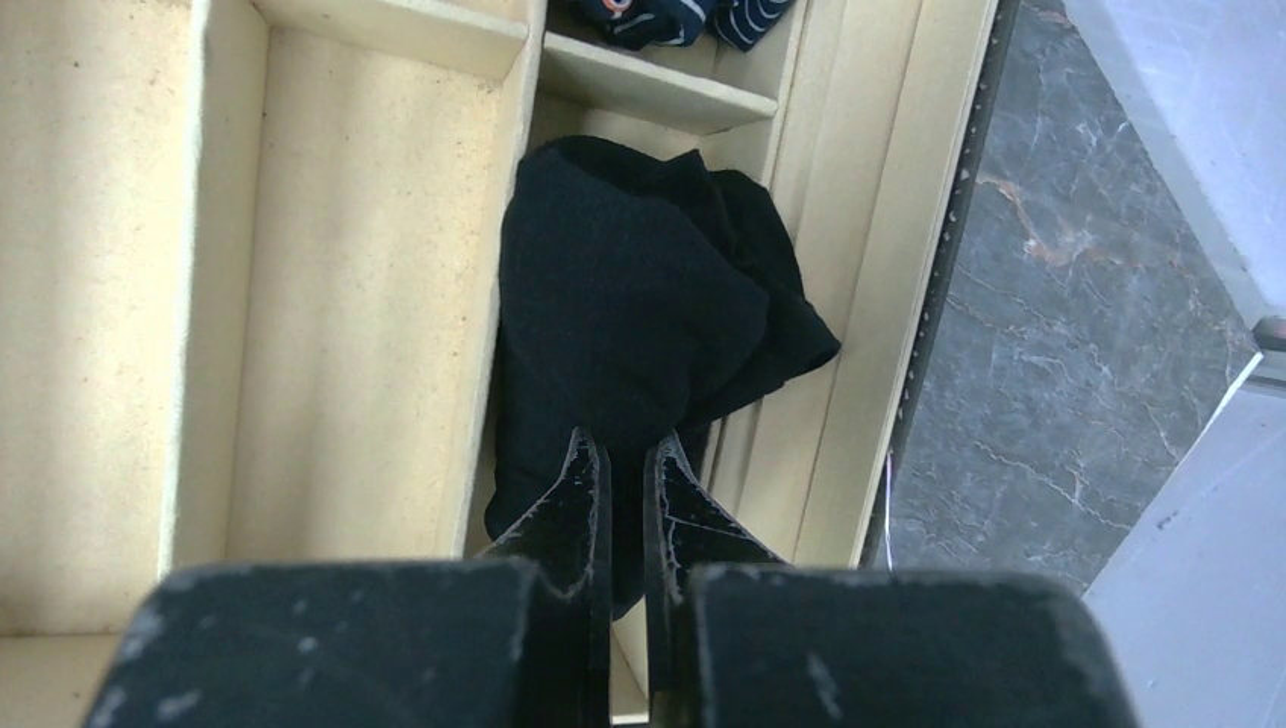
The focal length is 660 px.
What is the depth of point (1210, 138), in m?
0.265
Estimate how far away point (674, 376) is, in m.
0.132
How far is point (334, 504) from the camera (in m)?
0.182
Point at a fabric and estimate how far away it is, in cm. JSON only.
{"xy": [663, 325], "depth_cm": 13.1}
